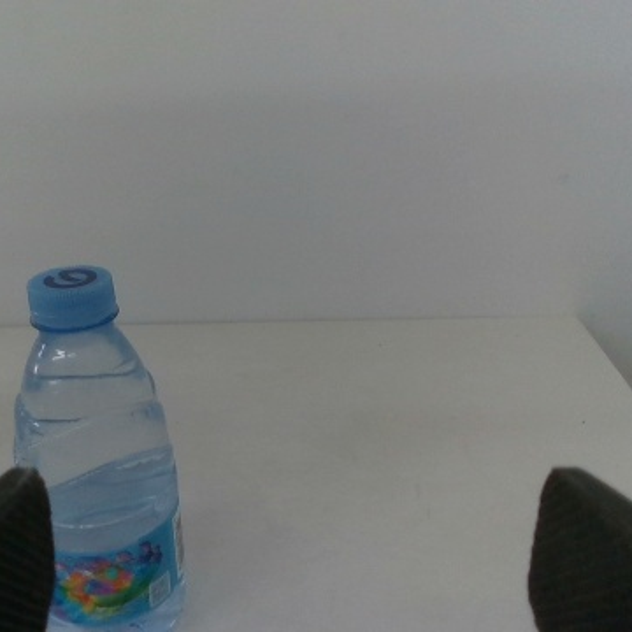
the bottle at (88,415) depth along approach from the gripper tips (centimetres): 17
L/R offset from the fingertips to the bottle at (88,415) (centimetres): 7 left
